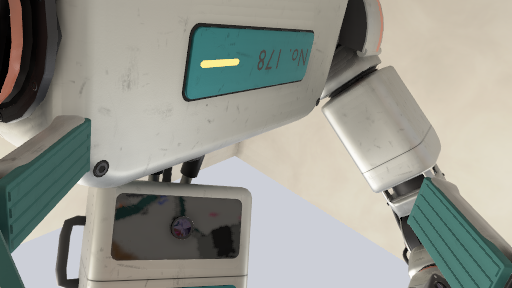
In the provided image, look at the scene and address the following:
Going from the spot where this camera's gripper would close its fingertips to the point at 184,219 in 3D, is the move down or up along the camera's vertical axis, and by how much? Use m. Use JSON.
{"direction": "down", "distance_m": 0.066}

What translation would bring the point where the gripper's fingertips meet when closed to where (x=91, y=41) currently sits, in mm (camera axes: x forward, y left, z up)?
(42, 91, 68)

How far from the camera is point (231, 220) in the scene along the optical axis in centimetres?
43.3

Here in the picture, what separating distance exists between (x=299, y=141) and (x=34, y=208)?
95.40 inches

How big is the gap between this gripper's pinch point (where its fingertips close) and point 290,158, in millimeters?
2425

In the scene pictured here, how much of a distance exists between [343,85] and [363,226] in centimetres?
198.5

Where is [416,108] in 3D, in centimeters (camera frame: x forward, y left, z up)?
(62.7, -25.7, 5.7)

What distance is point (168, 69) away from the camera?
0.271m

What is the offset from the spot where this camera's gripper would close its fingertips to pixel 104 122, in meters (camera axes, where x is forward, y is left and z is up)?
(0.068, 0.094, 0.026)

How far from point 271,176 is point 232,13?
2.413 m

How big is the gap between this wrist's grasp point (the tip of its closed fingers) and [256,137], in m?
2.522

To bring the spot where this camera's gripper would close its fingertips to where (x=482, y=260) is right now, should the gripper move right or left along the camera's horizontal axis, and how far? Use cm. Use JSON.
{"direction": "right", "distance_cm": 7.3}

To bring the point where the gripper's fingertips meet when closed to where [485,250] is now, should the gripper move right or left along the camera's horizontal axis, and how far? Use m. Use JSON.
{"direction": "right", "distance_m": 0.074}

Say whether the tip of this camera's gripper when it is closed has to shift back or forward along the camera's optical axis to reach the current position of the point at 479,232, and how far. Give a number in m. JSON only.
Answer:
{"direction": "back", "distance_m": 0.037}

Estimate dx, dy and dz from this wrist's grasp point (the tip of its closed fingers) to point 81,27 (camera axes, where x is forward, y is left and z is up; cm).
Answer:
(3.5, 9.3, 7.4)

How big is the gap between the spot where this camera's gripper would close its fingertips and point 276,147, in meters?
2.457

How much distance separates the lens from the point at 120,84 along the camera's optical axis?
0.790ft

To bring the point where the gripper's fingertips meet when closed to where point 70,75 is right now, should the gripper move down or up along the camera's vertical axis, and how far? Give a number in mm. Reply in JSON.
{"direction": "up", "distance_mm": 50}

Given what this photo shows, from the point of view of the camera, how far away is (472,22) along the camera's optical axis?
6.191 ft

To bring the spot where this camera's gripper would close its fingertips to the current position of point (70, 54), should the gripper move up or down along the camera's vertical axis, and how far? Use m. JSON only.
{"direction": "up", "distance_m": 0.061}
